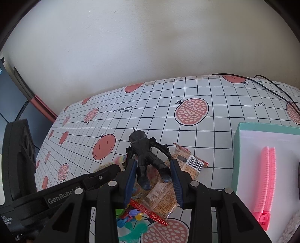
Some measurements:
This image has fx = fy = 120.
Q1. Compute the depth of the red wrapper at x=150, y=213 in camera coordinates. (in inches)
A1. 4.0 inches.

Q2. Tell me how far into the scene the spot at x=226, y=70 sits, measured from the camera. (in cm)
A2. 27.2 centimetres.

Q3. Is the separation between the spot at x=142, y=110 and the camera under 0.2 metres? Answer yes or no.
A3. No.

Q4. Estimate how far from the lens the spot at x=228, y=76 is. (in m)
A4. 0.223 metres.

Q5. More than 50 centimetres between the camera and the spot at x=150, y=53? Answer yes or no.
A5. No.

